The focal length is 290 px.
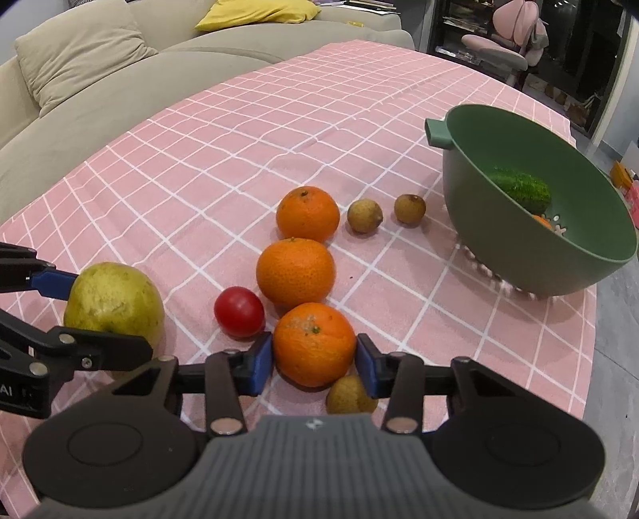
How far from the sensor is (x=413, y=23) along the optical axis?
183.9 centimetres

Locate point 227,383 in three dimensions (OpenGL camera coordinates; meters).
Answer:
(-0.024, -0.032, -0.077)

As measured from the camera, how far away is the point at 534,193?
0.21 metres

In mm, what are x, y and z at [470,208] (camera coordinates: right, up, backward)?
(103, 39, -177)

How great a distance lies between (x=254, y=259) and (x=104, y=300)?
11.0 cm

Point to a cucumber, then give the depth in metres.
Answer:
[523, 189], 0.205 metres

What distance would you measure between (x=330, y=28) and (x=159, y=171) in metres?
0.95

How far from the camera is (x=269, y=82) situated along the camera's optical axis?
43.8 cm

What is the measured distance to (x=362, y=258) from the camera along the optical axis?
0.21 meters

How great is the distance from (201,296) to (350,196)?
5.80 inches

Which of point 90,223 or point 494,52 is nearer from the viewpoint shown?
point 90,223

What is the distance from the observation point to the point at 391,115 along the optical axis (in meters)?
0.36

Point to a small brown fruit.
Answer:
(349, 395)

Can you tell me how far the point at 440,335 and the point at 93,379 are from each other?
0.757 ft

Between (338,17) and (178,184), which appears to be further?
(338,17)

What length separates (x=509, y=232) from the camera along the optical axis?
0.499 feet

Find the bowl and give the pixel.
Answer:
(590, 275)

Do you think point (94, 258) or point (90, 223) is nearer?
point (94, 258)

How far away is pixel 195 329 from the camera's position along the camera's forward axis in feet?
0.58

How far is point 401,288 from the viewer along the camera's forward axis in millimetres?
197
